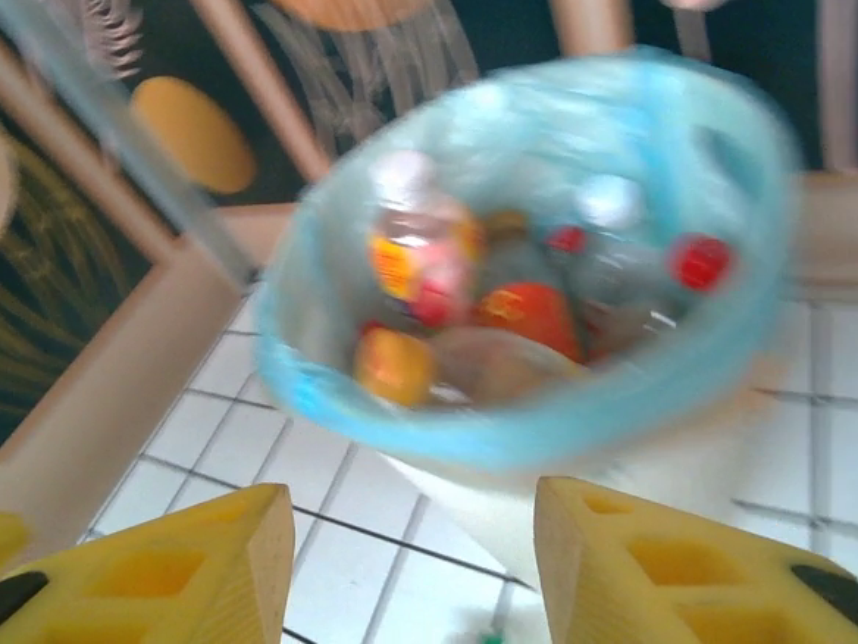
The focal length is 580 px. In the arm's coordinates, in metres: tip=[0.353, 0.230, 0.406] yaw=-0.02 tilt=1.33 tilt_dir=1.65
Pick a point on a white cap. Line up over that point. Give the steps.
White cap: at (610, 202)
Spot straight below the gripper: below the image
Offset right in the image: about 0.077 m
Offset up in the image: about 0.266 m
Image right, in the arm's axes = (cos(yaw), sin(yaw)) = (cos(-0.02), sin(-0.02)) = (1.000, -0.020)
Image up, in the arm's axes = (-sin(yaw), cos(yaw)) = (0.020, 1.000)
Move = offset right * image right + offset up * image up = 0.077 * (1.000, -0.020) + 0.266 * (0.020, 1.000) = (0.082, 0.264) m
Target = tip + move = (0.353, 0.230) + (0.082, 0.264) = (0.435, 0.494) m
Distance to move = sqrt(0.082^2 + 0.264^2) = 0.276 m
Already lined up (within 0.02 m)? 0.276 >= 0.02, so no
